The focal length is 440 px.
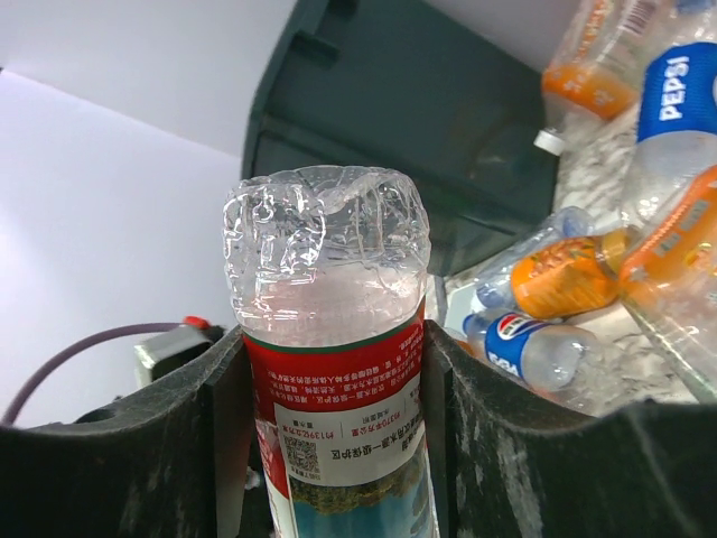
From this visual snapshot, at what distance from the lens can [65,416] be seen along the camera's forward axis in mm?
748

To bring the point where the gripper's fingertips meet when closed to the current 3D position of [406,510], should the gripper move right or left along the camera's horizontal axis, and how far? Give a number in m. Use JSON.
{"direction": "right", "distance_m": 0.019}

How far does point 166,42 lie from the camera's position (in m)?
0.73

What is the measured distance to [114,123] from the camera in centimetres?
91.1

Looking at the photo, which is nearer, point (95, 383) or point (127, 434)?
point (127, 434)

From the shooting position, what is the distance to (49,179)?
842 millimetres

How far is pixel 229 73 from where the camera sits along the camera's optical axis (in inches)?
29.93

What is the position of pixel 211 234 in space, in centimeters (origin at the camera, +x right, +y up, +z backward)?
(-31.5, 7.8, -91.5)

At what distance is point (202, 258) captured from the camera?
896 millimetres

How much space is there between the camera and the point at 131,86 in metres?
0.84

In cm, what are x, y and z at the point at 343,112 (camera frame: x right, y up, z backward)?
(-1.8, 15.7, -43.1)

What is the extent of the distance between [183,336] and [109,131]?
0.82 metres

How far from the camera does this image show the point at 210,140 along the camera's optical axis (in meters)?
0.95

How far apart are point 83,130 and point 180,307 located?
1.374 ft

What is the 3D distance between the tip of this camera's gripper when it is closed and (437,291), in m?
0.60

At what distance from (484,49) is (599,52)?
0.496 feet

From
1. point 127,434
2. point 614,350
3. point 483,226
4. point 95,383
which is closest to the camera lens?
point 127,434

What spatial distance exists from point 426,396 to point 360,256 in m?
0.05

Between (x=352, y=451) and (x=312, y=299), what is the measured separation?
42 mm

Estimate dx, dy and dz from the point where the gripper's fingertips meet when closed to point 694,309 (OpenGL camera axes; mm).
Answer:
(194, -2, -96)

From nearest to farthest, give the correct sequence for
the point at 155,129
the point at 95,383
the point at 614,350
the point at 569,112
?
the point at 614,350 < the point at 569,112 < the point at 95,383 < the point at 155,129

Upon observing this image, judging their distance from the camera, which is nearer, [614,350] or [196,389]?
[196,389]

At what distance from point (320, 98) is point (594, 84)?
0.26 m

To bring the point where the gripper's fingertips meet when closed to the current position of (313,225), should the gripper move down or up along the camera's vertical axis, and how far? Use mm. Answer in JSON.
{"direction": "up", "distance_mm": 31}

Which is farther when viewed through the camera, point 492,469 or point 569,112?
point 569,112

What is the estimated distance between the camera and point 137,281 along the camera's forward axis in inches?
33.31

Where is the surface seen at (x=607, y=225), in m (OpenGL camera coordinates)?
(0.230, 0.043, -0.408)
